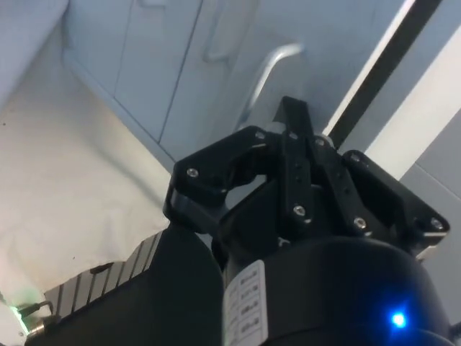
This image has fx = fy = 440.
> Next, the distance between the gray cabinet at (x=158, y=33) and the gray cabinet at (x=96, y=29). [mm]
around 98 mm
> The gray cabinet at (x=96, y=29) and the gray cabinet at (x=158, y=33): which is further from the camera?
the gray cabinet at (x=96, y=29)
